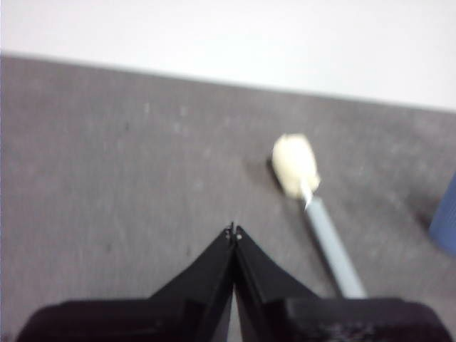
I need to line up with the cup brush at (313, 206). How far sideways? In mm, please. 95 millimeters to the right
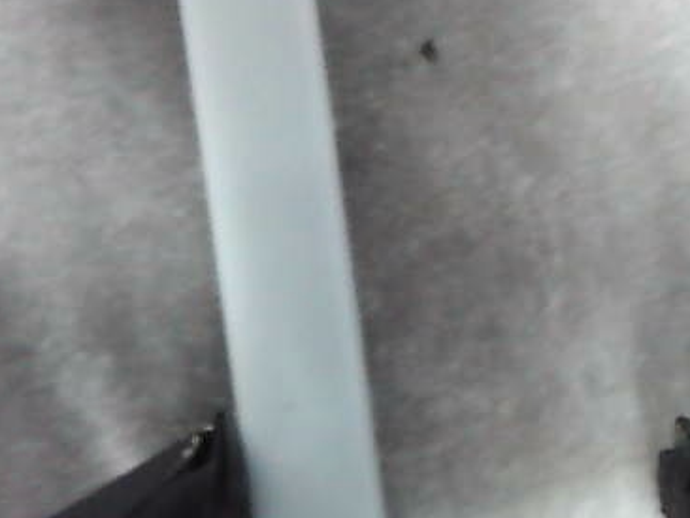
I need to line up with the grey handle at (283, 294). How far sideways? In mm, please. 24 millimeters to the left
